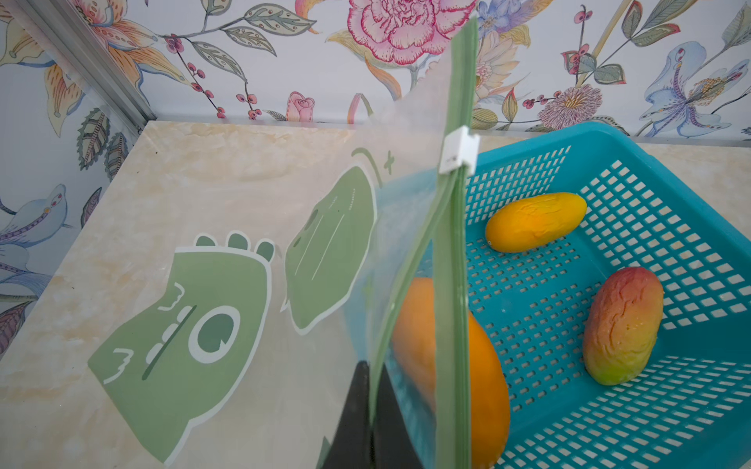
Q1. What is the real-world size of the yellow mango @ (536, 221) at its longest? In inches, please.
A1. 4.7 inches

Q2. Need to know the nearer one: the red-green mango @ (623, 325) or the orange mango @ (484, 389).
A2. The orange mango

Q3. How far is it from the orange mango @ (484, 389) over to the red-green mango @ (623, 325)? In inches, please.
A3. 6.2 inches

